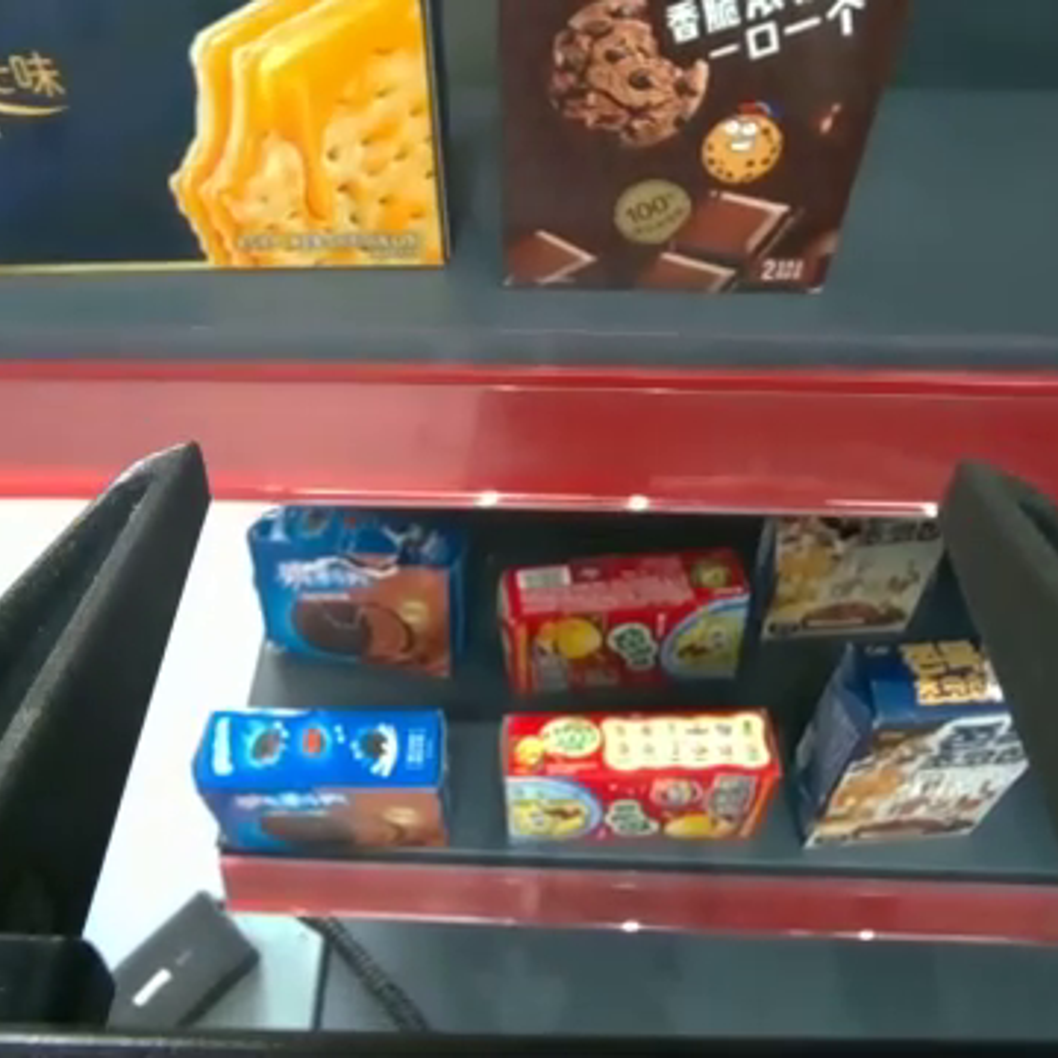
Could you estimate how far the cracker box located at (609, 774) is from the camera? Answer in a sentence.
The depth of the cracker box located at (609, 774) is 52.8 cm.
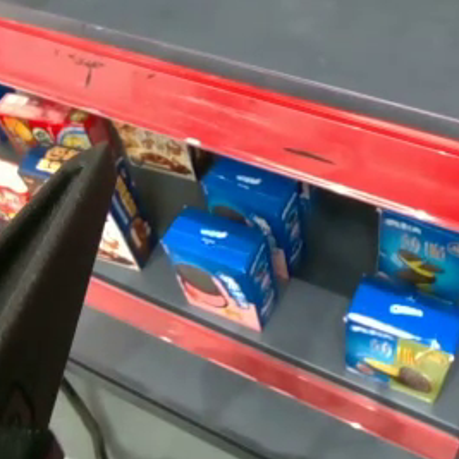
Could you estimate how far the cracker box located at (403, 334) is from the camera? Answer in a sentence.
The depth of the cracker box located at (403, 334) is 47.5 cm.
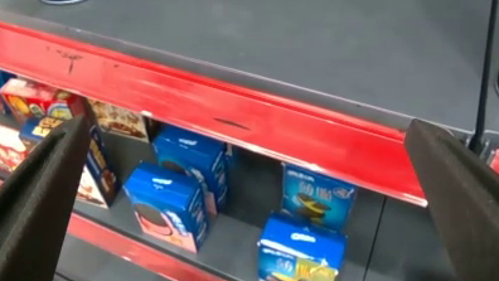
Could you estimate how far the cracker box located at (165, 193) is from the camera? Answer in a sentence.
The depth of the cracker box located at (165, 193) is 53.6 cm.
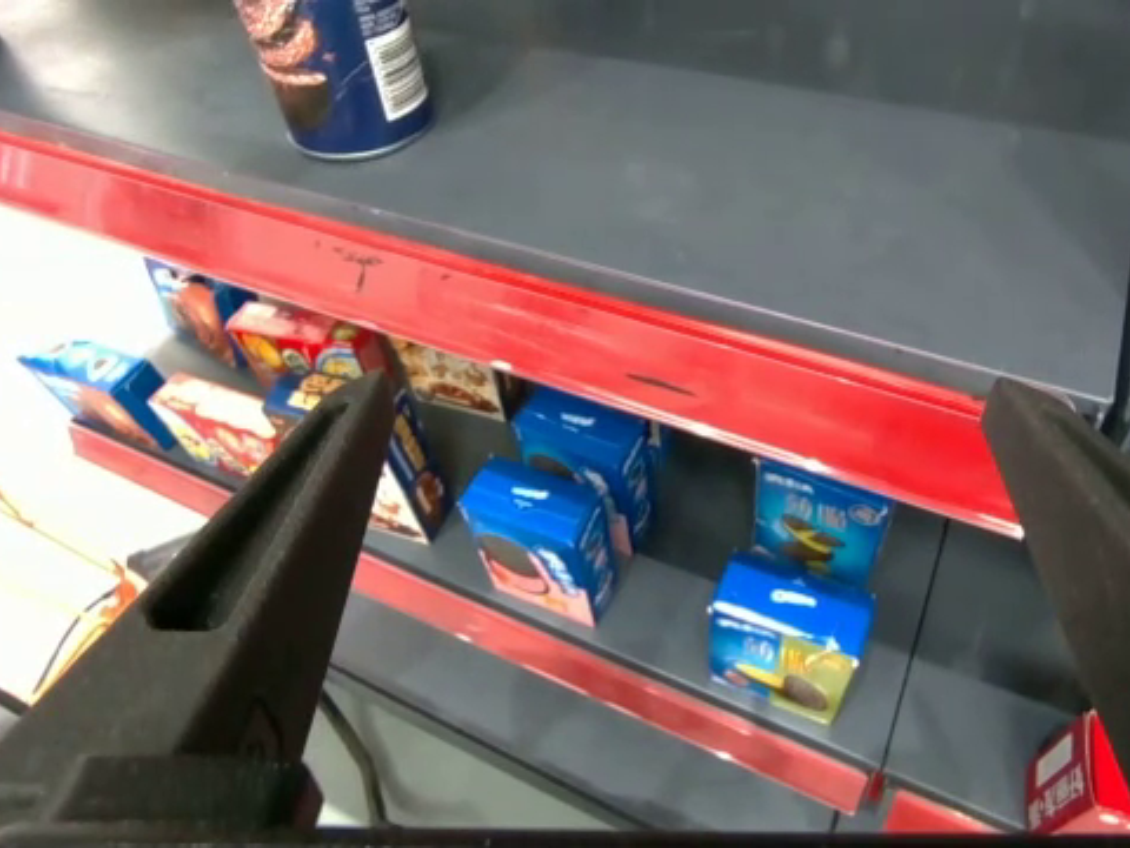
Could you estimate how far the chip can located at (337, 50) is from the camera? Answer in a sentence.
The depth of the chip can located at (337, 50) is 29.6 cm.
